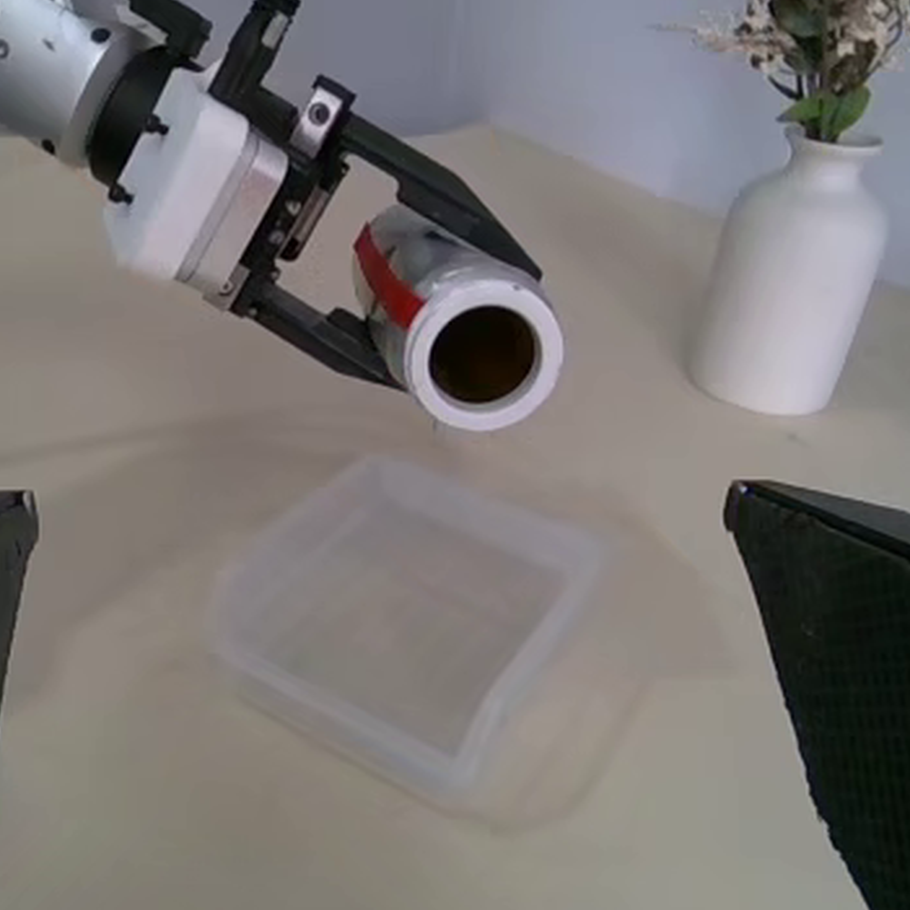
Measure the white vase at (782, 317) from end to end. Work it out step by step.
Physical size ~ 14.0 cm
Endpoints: (757, 411), (829, 146)
Size in pixels = sqrt((829 - 757)**2 + (411 - 146)**2) = 275 px
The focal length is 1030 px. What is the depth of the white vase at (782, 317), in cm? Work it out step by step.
Depth = focal length * physical size / size in pixels = 1030 * 14.0 / 275 = 52.4 cm
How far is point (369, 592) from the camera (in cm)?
39.8
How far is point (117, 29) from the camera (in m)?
0.32
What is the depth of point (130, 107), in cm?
31.5
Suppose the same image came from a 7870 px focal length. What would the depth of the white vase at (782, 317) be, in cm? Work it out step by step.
Depth = focal length * physical size / size in pixels = 7870 * 14.0 / 275 = 400.7 cm
